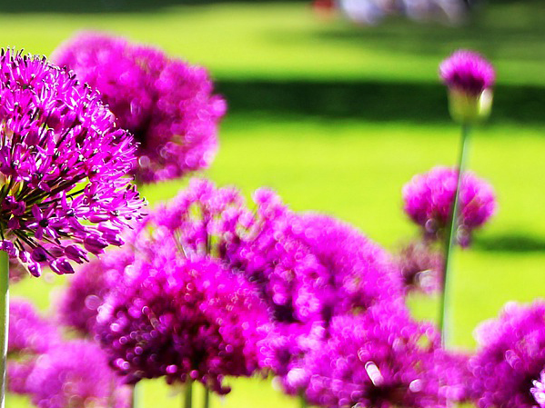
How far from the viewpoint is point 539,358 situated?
2115 millimetres

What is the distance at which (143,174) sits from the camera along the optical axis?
7.16 ft

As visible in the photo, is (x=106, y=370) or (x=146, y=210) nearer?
(x=146, y=210)

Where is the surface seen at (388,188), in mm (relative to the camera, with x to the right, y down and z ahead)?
(995, -138, 13127)

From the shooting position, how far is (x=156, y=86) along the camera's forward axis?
2.12 meters

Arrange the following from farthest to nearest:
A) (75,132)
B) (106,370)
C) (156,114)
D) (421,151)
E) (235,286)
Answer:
1. (421,151)
2. (106,370)
3. (156,114)
4. (235,286)
5. (75,132)

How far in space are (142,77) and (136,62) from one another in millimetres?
36

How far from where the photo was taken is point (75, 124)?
4.61 ft

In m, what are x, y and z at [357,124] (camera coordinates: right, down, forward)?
(0.92, -0.88, 16.54)

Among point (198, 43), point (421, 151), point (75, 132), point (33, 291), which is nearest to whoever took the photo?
point (75, 132)

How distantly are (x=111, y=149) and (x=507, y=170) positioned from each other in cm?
1303

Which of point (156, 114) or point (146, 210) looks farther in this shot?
point (156, 114)

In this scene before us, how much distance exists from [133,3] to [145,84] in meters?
28.6

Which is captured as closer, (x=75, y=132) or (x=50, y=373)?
(x=75, y=132)

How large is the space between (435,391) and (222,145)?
13260 millimetres

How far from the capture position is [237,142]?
1519 cm

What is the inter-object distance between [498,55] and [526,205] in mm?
11831

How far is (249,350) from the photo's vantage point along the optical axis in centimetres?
173

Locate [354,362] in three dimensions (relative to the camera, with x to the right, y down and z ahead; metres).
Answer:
(0.11, 0.21, 2.04)

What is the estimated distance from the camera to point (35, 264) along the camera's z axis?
1393mm

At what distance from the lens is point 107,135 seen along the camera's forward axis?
142 cm

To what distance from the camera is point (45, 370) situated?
9.75 feet

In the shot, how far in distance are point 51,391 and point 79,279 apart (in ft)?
0.95
